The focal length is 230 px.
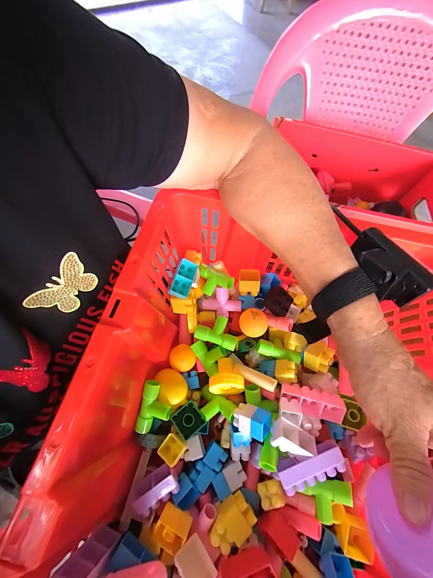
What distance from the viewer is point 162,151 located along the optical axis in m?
0.18

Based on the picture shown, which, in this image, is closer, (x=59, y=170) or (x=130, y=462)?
(x=59, y=170)

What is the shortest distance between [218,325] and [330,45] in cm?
62.1

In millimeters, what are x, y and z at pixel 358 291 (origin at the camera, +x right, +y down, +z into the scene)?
(106, 2, 172)

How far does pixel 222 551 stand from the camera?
22.9 centimetres

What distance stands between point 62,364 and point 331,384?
307mm

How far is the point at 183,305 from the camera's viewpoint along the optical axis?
1.030 ft

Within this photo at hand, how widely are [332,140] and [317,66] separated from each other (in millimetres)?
162

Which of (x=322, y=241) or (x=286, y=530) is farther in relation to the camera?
(x=286, y=530)

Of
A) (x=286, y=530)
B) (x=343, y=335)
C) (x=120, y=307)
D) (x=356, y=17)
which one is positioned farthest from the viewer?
(x=356, y=17)

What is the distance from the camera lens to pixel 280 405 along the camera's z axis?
0.27m

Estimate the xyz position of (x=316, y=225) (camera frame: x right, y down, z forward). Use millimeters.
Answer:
(83, -52, 191)

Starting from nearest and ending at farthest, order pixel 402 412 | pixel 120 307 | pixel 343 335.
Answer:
pixel 402 412
pixel 343 335
pixel 120 307

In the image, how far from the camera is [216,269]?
1.097 feet

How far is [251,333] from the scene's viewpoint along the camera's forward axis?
1.029ft

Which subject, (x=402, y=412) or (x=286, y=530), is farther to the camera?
(x=286, y=530)

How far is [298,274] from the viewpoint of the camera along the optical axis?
8.21 inches

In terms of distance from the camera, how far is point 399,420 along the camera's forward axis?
0.15m

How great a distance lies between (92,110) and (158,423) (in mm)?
313

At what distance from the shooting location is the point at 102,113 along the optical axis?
146 mm

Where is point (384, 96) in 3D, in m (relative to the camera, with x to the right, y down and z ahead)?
(0.386, -0.442, 0.529)

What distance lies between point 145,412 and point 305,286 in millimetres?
231

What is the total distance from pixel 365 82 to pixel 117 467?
83.3 cm
